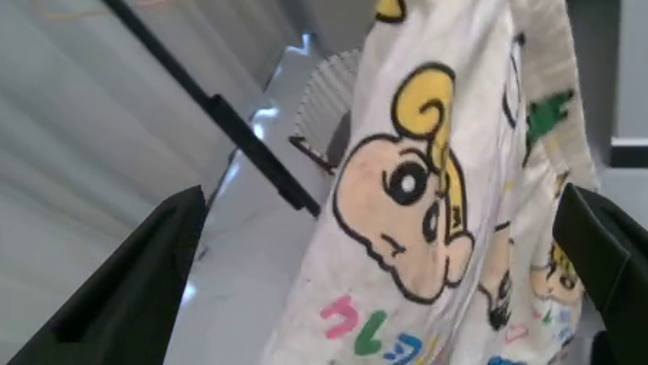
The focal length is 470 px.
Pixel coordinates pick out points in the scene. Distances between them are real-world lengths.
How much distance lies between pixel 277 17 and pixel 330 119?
3.538 ft

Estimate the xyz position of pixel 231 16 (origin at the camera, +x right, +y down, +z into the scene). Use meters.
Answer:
(-0.354, -0.646, 1.875)

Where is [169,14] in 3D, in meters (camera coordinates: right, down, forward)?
(-0.506, -0.550, 1.588)

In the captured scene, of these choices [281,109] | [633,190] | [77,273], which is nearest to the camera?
[633,190]

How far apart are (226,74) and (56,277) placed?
920 millimetres

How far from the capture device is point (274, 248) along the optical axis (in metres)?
1.515

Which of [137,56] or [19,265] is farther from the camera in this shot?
[137,56]

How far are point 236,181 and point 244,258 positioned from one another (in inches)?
14.42

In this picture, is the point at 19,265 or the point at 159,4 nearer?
the point at 19,265

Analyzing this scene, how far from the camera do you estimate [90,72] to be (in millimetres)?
1371

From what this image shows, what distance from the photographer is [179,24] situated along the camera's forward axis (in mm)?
1620

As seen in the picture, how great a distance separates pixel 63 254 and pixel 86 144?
316mm

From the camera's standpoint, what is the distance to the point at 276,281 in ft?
4.716

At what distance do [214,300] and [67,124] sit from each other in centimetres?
67.1

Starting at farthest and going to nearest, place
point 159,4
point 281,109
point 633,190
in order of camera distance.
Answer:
point 281,109 → point 159,4 → point 633,190

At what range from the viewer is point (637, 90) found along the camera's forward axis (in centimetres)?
93.9

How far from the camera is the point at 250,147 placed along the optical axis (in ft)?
2.658

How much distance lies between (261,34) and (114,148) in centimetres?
87.7

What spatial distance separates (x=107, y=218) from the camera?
1.403 metres

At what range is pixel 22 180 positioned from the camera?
1.212 m

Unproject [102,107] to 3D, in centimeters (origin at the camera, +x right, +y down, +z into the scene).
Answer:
(-64.6, -21.6, 140.1)

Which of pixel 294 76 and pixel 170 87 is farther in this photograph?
pixel 294 76

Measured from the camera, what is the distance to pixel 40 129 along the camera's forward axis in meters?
1.249
